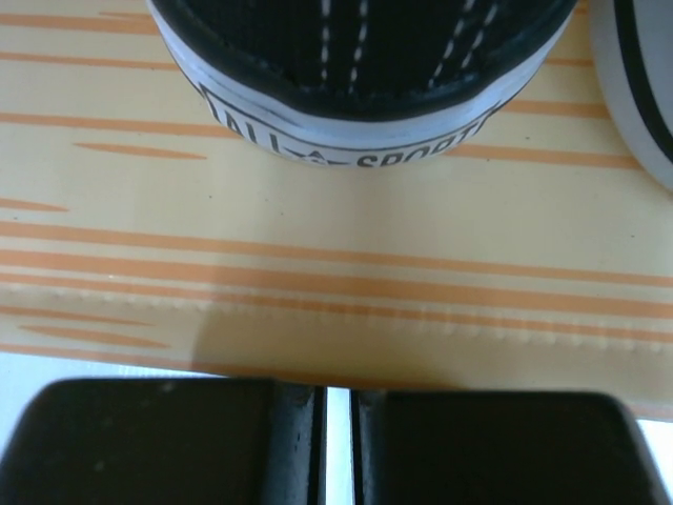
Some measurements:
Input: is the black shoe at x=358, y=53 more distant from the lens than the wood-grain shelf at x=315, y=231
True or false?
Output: false
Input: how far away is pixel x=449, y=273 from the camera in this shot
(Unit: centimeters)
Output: 6.8 cm
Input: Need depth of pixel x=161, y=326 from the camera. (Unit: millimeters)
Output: 68 mm
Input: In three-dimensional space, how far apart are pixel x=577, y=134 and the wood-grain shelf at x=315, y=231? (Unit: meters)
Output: 0.048 m
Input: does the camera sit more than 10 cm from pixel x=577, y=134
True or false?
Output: false
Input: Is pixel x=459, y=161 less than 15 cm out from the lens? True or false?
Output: true
